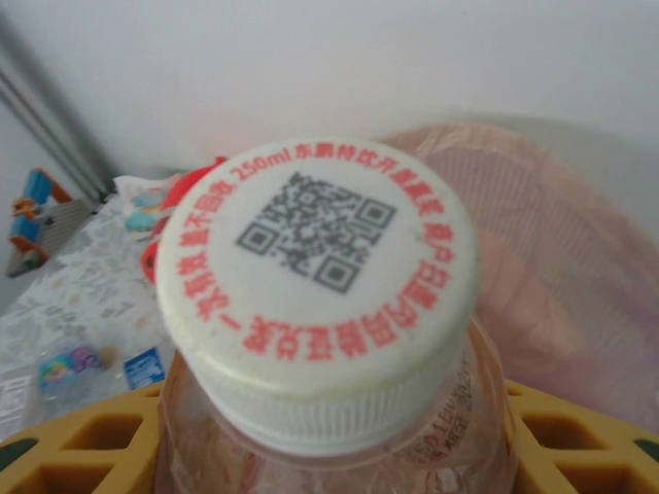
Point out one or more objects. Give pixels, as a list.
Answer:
- clear plastic bottle (319, 298)

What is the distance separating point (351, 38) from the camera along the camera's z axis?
38.7 cm

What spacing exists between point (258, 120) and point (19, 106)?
17.14 inches

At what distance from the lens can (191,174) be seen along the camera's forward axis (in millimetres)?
641

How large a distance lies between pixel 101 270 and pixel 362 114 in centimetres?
51.2

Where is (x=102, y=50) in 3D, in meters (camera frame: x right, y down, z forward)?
(-0.320, -0.274, 0.563)

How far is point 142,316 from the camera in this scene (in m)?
0.609

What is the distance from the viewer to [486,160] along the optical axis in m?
0.316

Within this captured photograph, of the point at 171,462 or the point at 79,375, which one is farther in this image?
the point at 79,375

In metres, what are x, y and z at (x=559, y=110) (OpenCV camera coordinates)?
(0.204, -0.121, 0.358)

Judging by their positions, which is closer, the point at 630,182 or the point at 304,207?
the point at 304,207

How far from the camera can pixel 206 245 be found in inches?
2.41

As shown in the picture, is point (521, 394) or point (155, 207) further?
point (155, 207)

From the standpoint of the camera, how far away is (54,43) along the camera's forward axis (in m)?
0.599

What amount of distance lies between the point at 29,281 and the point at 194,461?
0.883 meters

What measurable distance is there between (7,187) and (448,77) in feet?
2.405

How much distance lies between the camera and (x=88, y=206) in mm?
831

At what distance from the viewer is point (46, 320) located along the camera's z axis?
631 mm
